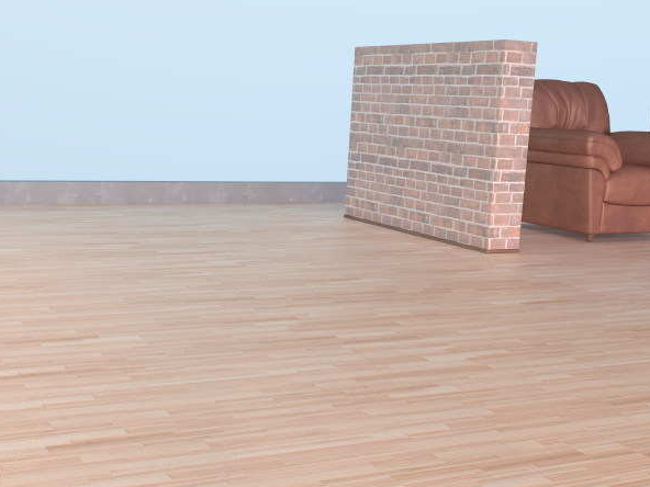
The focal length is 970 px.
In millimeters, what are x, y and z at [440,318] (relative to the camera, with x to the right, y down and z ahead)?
(398, 261, 3403)

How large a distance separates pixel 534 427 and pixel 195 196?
4526mm

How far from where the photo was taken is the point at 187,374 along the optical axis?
253cm

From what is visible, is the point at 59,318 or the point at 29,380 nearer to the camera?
the point at 29,380

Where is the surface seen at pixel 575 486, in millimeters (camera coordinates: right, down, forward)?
(492, 479, 1951)

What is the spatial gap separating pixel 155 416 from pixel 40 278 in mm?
1677

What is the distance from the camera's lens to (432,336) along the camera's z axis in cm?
314

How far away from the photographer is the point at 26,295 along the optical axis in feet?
11.0

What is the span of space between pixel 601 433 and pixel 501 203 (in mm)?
2782

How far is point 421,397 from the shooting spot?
8.10ft

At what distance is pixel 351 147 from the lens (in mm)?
6102

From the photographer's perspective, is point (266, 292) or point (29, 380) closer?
point (29, 380)

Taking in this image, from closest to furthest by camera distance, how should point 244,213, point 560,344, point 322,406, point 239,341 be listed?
point 322,406 < point 239,341 < point 560,344 < point 244,213

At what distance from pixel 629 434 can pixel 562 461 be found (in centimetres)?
29

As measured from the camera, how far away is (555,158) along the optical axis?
5.73 meters

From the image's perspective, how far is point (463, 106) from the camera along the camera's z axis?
5.13m

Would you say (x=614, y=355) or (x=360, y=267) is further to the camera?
(x=360, y=267)

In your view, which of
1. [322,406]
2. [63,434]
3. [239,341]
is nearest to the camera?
[63,434]

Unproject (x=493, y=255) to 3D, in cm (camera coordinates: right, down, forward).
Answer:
(84, 6, 495)

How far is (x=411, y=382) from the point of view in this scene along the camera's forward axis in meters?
2.60

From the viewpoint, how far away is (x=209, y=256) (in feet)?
14.5

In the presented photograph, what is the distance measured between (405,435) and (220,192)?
4.62 metres

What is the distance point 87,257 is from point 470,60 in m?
2.22
